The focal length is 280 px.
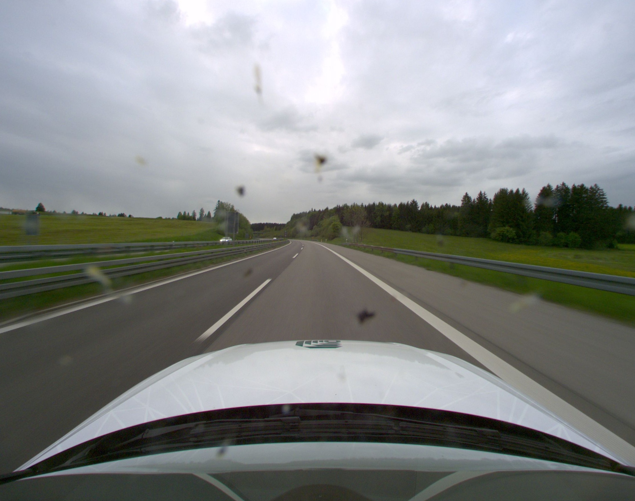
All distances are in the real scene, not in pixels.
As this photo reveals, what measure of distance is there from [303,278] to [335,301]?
3.87 m

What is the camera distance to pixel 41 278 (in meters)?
6.48

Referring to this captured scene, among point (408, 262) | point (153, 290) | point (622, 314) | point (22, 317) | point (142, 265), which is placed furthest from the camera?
point (408, 262)

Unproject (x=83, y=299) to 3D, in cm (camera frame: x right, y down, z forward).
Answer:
(-607, 125, 716)

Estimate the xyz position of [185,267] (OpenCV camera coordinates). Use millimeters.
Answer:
(-6291, 767, 13127)

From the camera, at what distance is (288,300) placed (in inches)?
271

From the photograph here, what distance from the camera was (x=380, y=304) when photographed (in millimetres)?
6324

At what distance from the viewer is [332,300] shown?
22.5 ft

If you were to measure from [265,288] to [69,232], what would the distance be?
73.8 metres

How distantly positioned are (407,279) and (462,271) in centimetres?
254

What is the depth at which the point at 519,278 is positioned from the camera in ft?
25.7

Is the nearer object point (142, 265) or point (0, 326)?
point (0, 326)

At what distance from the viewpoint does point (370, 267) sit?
14.1m

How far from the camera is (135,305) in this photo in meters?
6.63

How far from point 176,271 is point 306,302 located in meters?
8.23

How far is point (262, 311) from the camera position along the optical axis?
19.3 feet

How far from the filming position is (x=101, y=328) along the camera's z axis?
4.90 metres

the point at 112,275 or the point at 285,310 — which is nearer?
the point at 285,310

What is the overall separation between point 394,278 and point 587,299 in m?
5.16

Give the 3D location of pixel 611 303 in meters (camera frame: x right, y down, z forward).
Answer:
(5.69, 1.00, 5.47)

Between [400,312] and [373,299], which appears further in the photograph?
[373,299]

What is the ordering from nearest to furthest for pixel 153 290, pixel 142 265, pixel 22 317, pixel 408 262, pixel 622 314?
pixel 622 314
pixel 22 317
pixel 153 290
pixel 142 265
pixel 408 262

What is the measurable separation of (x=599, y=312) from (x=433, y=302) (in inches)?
114
